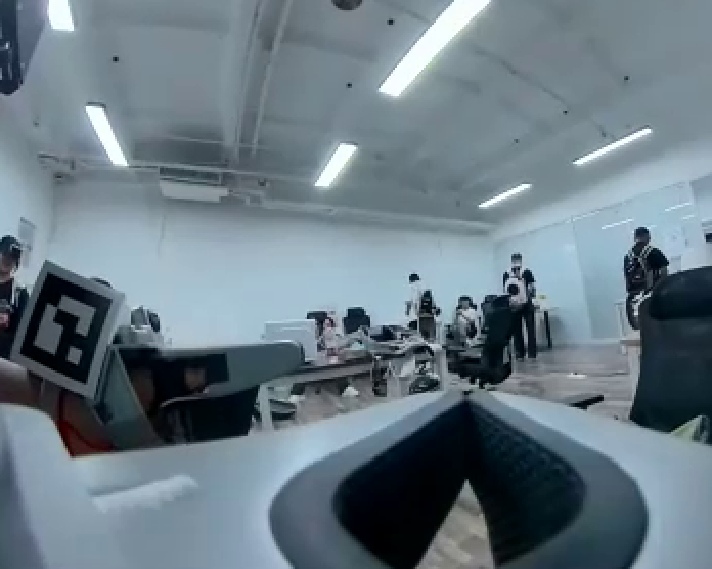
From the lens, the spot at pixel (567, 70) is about 8.6 feet away.
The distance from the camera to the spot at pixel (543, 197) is 16.7 feet.
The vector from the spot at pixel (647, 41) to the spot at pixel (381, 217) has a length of 16.1 feet.
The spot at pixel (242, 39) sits 7.8 feet from the camera.
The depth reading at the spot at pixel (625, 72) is 7.7 feet.
